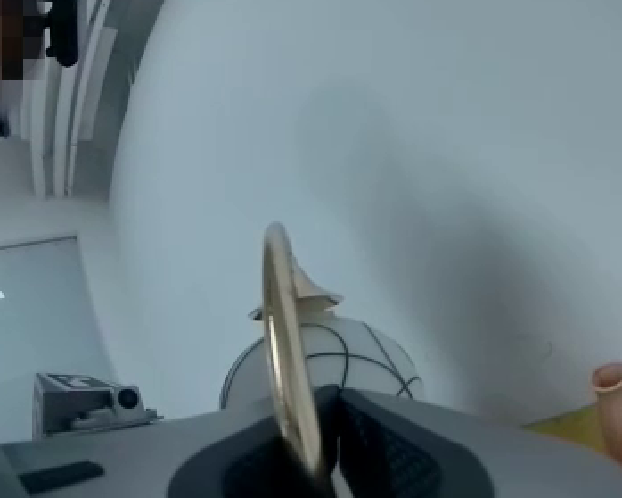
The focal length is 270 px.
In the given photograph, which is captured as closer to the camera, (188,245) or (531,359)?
(531,359)

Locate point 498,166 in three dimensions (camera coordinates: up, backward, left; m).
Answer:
(0.117, -0.315, -0.259)

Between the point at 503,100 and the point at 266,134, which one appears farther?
the point at 266,134

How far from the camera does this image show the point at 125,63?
1.47 metres

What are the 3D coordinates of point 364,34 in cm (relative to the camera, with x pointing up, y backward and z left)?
(39.5, -41.3, -9.0)

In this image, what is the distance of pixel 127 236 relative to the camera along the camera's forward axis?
5.305ft

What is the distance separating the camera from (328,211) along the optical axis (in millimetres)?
512

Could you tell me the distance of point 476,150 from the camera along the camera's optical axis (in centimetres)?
33.1

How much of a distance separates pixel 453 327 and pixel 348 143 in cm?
36.3

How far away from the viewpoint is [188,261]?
3.129 ft

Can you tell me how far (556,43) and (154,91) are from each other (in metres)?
1.43

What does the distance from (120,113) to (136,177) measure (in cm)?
76.7

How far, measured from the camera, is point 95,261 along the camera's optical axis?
5.889 ft

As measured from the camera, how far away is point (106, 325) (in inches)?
64.06

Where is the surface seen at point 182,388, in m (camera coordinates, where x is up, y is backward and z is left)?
(-0.710, -1.246, 0.673)

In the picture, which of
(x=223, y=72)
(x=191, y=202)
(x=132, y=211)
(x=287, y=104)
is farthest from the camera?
(x=132, y=211)

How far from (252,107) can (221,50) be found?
0.913ft

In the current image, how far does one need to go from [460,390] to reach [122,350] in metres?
2.02

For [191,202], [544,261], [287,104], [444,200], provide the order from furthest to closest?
1. [191,202]
2. [287,104]
3. [444,200]
4. [544,261]

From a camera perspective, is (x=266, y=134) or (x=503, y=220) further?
(x=266, y=134)

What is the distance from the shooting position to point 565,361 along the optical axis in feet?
0.87

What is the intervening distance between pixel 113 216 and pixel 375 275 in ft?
7.68

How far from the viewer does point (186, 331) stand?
1.07 meters
